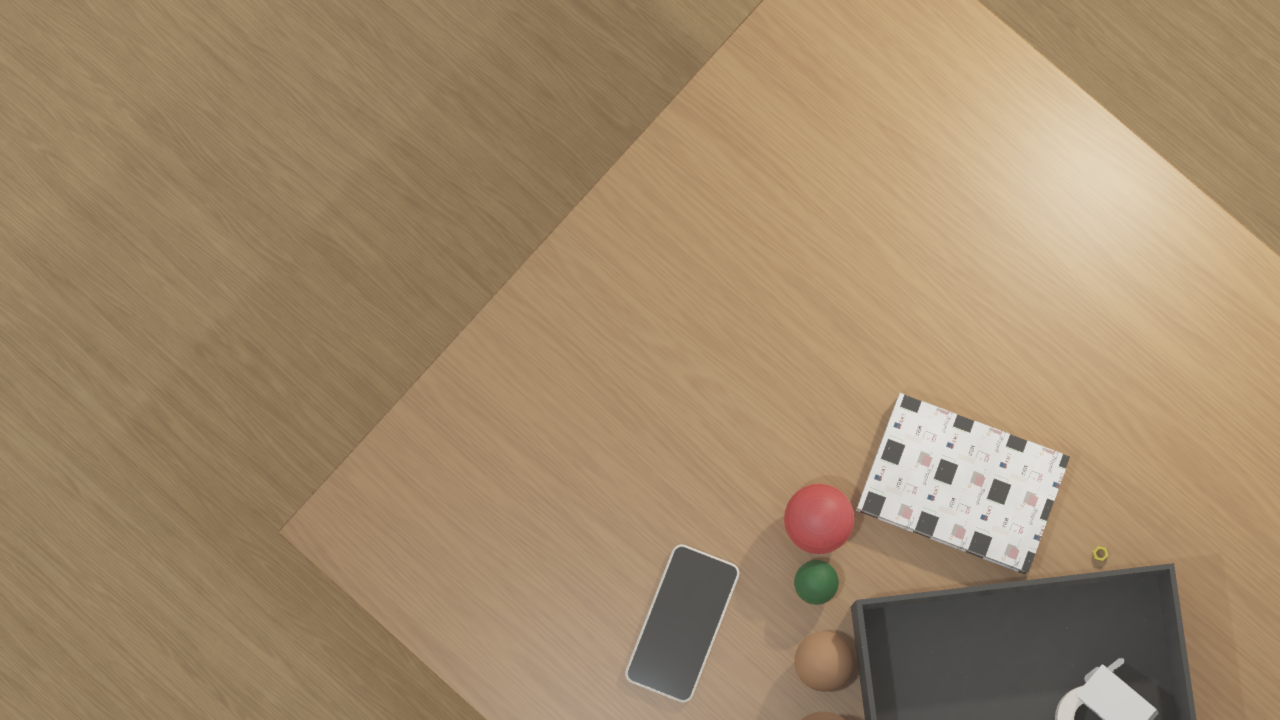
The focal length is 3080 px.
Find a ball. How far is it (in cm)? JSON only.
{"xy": [819, 518], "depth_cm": 289.4}
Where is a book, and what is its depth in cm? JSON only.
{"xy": [963, 483], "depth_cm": 294.3}
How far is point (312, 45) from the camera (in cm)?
371.6
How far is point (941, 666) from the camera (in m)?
2.936
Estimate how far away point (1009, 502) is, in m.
2.940
